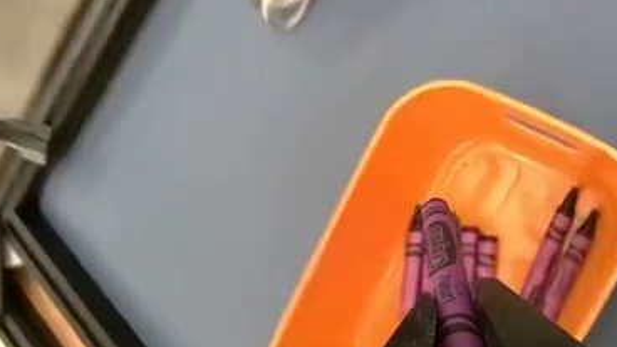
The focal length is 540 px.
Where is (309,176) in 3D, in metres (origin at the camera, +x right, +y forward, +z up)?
(0.001, 0.295, -0.002)

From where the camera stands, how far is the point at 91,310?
0.350 m

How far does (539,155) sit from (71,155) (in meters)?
0.308

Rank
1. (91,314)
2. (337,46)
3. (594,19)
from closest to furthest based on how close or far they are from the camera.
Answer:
(594,19), (337,46), (91,314)

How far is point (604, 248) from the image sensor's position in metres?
0.200

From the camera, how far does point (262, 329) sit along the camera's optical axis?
11.87 inches

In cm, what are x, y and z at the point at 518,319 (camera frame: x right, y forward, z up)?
(3.3, 8.1, -2.3)

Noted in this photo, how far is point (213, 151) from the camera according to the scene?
0.331 meters

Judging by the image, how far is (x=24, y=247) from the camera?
0.384m

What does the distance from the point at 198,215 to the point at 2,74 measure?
1.710 metres

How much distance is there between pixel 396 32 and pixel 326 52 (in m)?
0.041

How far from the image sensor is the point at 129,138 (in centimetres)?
36.7

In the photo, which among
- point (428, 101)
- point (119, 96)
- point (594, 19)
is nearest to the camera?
point (428, 101)

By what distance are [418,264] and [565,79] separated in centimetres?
10.7

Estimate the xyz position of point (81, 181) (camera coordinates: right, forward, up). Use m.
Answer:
(-0.150, 0.386, -0.007)

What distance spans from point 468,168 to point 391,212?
0.136ft

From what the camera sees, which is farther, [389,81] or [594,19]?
[389,81]

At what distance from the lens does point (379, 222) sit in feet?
0.787

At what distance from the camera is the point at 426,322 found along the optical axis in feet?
0.267

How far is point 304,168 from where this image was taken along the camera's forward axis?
29.8 cm

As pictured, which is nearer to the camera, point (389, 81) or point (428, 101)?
point (428, 101)

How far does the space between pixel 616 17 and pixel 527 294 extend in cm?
12.6

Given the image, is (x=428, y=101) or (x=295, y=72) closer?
(x=428, y=101)
